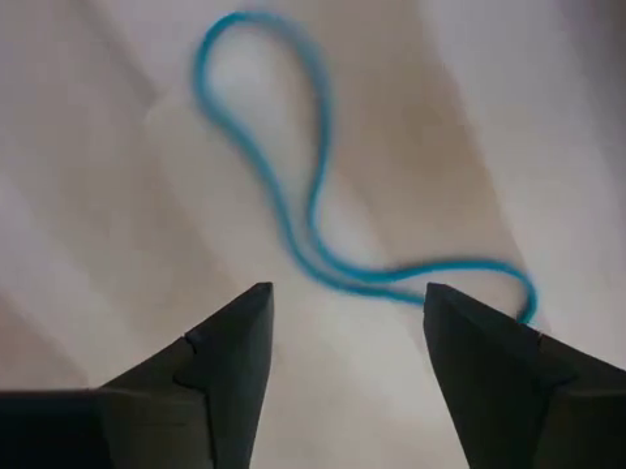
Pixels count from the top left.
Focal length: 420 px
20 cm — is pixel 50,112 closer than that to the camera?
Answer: Yes
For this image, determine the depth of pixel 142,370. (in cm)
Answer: 6.3
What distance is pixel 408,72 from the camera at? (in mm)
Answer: 116
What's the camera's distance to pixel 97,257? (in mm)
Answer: 142
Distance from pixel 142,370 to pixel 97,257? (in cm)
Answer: 9.3
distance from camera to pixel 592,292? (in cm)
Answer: 14.2
